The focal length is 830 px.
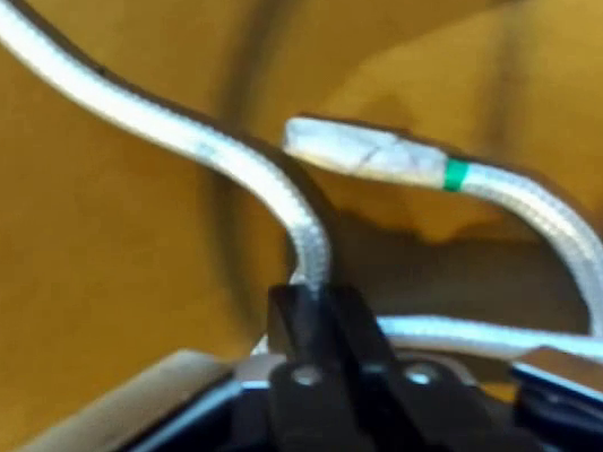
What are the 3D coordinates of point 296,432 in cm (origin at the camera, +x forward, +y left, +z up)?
(10.5, 0.1, -2.6)

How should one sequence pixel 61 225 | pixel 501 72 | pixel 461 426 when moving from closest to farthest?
pixel 461 426 → pixel 501 72 → pixel 61 225

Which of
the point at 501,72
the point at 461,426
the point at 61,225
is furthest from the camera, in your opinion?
the point at 61,225

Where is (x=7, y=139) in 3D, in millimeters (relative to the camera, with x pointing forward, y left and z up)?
(170, 63, 19)

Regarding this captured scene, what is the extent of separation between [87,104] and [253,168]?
3.6 centimetres

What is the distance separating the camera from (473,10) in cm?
14.8

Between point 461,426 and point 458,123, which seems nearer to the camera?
point 461,426

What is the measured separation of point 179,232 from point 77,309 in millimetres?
32

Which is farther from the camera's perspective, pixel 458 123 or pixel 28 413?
pixel 28 413

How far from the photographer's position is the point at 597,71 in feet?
0.487

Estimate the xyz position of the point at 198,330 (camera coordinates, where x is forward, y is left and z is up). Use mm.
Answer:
(177, 22, -23)

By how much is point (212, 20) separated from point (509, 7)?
0.170ft

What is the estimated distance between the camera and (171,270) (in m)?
0.174

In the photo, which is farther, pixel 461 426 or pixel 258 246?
pixel 258 246

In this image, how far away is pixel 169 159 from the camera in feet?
0.545

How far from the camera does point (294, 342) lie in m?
0.141

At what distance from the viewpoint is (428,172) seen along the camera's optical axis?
0.513 feet

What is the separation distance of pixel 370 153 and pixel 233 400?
5.7 centimetres

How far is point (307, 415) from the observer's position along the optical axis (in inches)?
4.34

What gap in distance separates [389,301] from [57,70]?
3.17 inches

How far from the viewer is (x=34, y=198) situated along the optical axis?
17.4cm

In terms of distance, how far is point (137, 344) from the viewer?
0.181 metres

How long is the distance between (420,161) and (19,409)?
110mm
